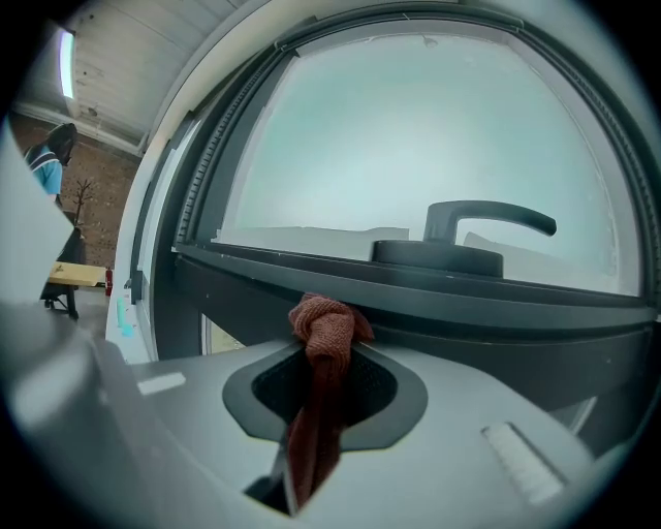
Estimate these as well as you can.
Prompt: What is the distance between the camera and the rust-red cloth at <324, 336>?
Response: 0.083 meters

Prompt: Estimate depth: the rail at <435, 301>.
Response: 0.075 meters

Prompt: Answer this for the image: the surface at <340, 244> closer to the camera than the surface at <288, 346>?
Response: no

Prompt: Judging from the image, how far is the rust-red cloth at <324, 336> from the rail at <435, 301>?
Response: 0.064 meters

